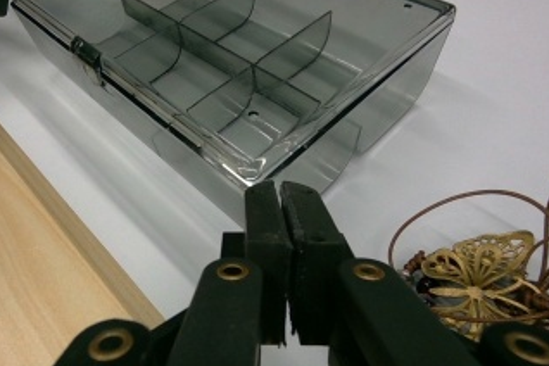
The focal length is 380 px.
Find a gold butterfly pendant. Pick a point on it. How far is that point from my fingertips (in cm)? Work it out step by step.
Where the fingertips would meet: at (273, 216), depth ≈ 11.2 cm
Gold butterfly pendant: at (477, 270), depth ≈ 12.2 cm
Ahead = object depth − fingertip depth = 12.2 − 11.2 = 1.0 cm
Right of the fingertips ≈ 6.8 cm
Down from the fingertips ≈ 1.8 cm
Distance = √(ahead² + right² + down²) = √(1.0² + 6.8² + 1.8²) = 7.1 cm
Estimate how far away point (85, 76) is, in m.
0.176
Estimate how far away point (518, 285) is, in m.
0.116
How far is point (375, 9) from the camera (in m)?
0.179
